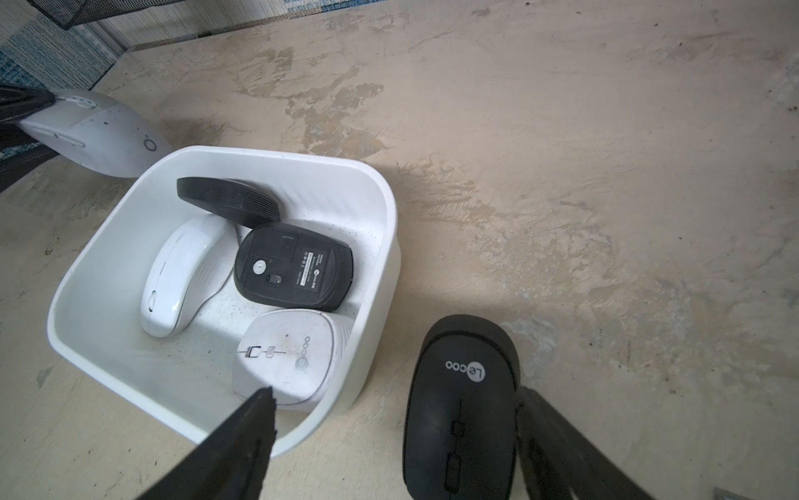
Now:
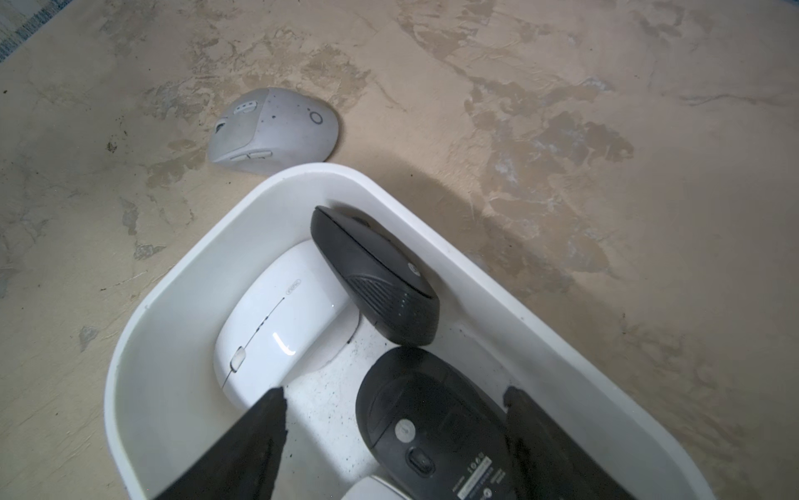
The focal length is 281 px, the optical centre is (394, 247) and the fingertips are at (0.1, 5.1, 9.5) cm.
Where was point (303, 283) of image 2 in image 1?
[186, 233]
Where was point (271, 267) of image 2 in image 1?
[168, 239]
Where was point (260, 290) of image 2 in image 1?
[161, 254]
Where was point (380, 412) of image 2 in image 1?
[242, 265]
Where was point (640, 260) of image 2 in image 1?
[399, 134]
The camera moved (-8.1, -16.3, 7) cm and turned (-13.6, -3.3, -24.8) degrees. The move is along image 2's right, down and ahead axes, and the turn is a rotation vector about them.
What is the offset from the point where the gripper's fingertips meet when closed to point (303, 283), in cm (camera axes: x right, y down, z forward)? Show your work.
In image 1: (186, 233)
Lens distortion: small
Corrected for the turn = (186, 233) rotated by (13.6, 3.3, 24.8) degrees = (235, 80)
Disparity in y = 80 - 283 = -203 px
Pixels from centre = 80 - 247 = -167 px
Depth = (focal length × move down - pixels from centre × move ahead) / disparity = (281 × (-16.3) - (-167) × 7) / (-203) = (-4580.3 - (-1169)) / (-203) = -3411.3 / (-203) = 16.8 cm
Right of the camera ≈ -5.5 cm
Down from the camera ≈ 2.0 cm
From the fingertips = (right, down, depth) - fingertips = (-5.5, 2.0, 16.8) - (0.1, 5.1, 9.5) = (-5.6, -3.1, 7.3) cm
Is that point where the fingertips would close? no
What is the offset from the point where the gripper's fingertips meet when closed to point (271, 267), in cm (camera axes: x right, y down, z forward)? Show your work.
In image 1: (168, 239)
Lens distortion: small
Corrected for the turn = (168, 239) rotated by (13.6, 3.3, 24.8) degrees = (216, 79)
Disparity in y = 79 - 267 = -188 px
Pixels from centre = 79 - 247 = -168 px
Depth = (focal length × move down - pixels from centre × move ahead) / disparity = (281 × (-16.3) - (-168) × 7) / (-188) = (-4580.3 - (-1176)) / (-188) = -3404.3 / (-188) = 18.1 cm
Right of the camera = (x - centre x) × depth / focal length = (271 - 394) × 18.1 / 281 = -7.9 cm
Down from the camera = (y - centre y) × depth / focal length = (267 - 247) × 18.1 / 281 = 1.3 cm
From the fingertips = (right, down, depth) - fingertips = (-7.9, 1.3, 18.1) - (0.1, 5.1, 9.5) = (-8.0, -3.8, 8.6) cm
Is that point where the fingertips would close? no
